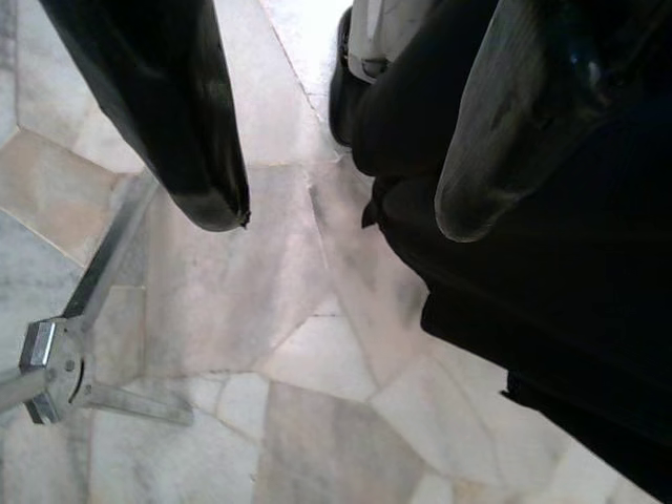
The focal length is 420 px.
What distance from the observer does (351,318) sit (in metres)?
0.67

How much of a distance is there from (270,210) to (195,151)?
58.5 centimetres

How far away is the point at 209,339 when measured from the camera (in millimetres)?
650

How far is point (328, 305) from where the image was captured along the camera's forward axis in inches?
26.18

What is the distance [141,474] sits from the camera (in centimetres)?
67.3

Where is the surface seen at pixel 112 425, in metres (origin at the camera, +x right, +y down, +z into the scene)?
(-0.351, 0.263, 0.664)

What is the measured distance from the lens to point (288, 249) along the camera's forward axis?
0.65m

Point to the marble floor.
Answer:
(261, 348)

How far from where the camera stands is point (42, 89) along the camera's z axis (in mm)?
594

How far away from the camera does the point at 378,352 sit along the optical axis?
67.7cm

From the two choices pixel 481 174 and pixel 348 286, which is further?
pixel 348 286

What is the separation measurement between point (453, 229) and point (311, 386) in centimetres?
61.8

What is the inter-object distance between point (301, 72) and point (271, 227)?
23.1cm

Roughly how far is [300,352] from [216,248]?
0.21 m

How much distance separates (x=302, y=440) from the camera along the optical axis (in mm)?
680

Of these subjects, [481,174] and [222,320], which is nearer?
[481,174]

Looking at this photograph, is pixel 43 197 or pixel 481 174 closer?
pixel 481 174

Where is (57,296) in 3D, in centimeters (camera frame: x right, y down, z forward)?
(-42.0, 5.5, 63.4)
